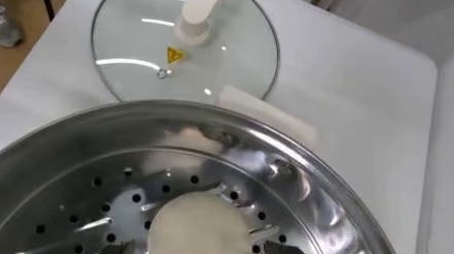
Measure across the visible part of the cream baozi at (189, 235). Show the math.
Actual span ≈ 7.1 cm
Edges: (148, 235), (250, 235)
Apparent span = 250 − 148 = 102 px
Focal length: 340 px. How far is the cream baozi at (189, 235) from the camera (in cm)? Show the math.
Distance = focal length × actual span / apparent span = 340 × 7.1 / 102 = 23.7 cm
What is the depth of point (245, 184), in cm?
27.0
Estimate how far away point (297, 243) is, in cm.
26.3
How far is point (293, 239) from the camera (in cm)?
26.2
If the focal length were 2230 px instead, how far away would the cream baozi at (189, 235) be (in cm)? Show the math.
Distance = focal length × actual span / apparent span = 2230 × 7.1 / 102 = 155.2 cm
